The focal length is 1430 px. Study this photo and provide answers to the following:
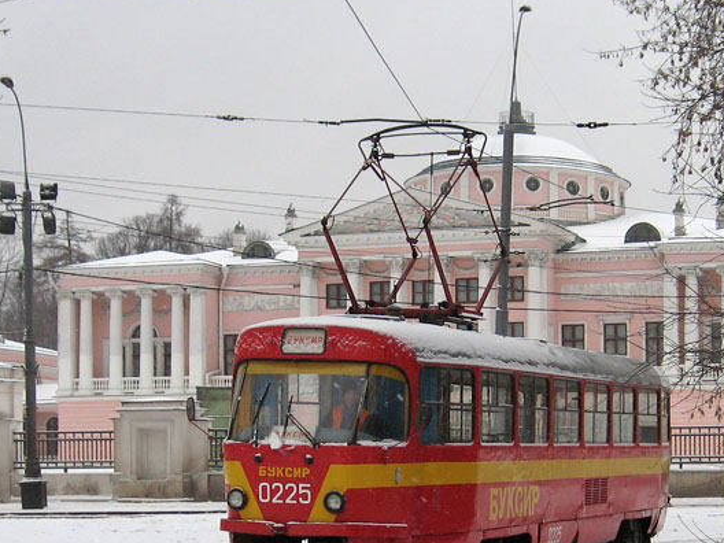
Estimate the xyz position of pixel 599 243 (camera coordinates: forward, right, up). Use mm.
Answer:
(67455, 11209, 1317)

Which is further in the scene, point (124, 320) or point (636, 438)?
point (124, 320)

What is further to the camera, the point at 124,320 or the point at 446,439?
the point at 124,320

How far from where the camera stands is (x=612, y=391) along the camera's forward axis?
63.3 ft

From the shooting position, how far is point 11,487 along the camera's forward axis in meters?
34.5

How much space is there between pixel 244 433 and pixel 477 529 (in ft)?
9.04

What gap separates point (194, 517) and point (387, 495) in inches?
529

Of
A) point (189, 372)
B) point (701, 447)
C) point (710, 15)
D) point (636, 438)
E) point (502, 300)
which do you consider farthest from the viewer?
point (189, 372)

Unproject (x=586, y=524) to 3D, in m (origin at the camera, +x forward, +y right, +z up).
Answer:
(18.31, 2.89, -3.26)

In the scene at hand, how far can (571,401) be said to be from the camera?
17.8 meters

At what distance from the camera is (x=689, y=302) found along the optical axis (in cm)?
1376

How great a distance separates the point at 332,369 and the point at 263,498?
1.40 m

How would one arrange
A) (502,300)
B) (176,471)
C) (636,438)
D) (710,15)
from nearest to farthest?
(710,15)
(636,438)
(502,300)
(176,471)

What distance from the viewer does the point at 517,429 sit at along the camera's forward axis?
1597 cm

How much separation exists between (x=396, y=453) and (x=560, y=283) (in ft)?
175

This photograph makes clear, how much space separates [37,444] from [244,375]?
64.2 ft

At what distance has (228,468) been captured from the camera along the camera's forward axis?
13.8 meters

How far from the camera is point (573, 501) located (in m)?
17.7

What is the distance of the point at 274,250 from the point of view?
7690cm

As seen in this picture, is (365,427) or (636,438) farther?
(636,438)

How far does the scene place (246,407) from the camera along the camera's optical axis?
1414 cm

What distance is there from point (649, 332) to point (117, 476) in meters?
21.2

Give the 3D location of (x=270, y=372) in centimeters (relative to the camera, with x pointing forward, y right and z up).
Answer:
(1403, -89, -99)
